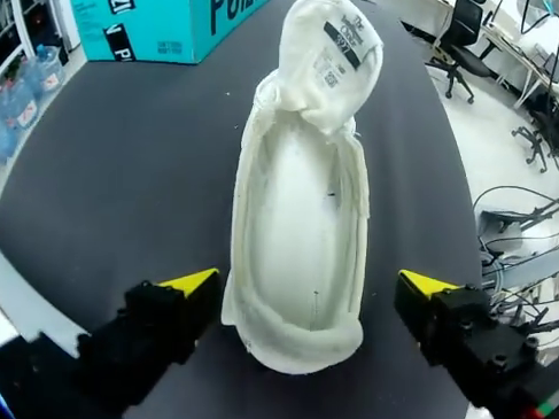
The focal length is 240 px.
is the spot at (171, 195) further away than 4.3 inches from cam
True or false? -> true
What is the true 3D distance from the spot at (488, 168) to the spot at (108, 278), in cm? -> ~211.3 centimetres
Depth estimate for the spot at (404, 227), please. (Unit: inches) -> ~9.1 inches
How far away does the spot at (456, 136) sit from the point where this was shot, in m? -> ~1.399 metres
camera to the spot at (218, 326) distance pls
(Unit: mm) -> ~179 millimetres
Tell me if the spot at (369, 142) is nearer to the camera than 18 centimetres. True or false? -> false
